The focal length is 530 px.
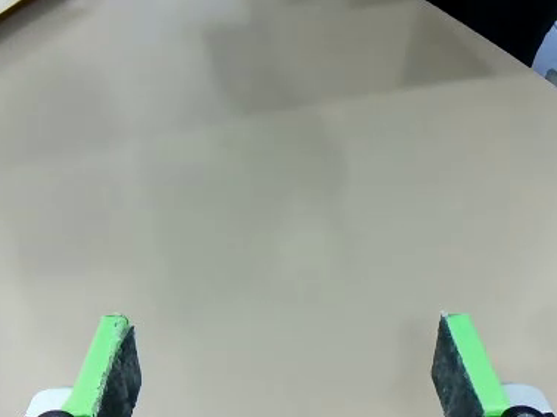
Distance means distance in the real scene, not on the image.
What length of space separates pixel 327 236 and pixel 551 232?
176mm

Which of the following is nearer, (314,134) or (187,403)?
(187,403)

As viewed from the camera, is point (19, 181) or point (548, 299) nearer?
point (548, 299)

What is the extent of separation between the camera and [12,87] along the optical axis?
451 millimetres

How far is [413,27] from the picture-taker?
17.99 inches

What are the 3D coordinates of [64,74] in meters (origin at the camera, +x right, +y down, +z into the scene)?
(-0.198, -0.121, 0.452)

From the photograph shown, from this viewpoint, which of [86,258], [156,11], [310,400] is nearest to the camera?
[310,400]

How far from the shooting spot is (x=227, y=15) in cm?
47.0

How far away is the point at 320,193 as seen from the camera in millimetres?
396

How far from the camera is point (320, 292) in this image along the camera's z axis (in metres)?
0.371

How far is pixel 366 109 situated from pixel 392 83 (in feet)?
0.123

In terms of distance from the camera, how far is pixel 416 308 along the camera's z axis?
362 millimetres

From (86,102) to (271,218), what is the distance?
19.8 centimetres

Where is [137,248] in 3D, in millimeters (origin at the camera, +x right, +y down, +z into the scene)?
(-106, 30, 389)

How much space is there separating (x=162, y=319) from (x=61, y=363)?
0.087 metres

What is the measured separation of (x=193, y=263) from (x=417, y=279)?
6.39 inches

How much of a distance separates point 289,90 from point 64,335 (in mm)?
264

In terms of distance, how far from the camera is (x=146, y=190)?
402mm

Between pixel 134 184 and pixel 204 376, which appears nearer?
pixel 204 376

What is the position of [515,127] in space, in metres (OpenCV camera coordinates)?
(0.197, -0.068, 0.412)

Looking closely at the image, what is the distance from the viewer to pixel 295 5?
1.524ft

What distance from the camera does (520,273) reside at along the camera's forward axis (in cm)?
36.5

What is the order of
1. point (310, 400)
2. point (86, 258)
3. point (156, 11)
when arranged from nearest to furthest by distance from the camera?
1. point (310, 400)
2. point (86, 258)
3. point (156, 11)
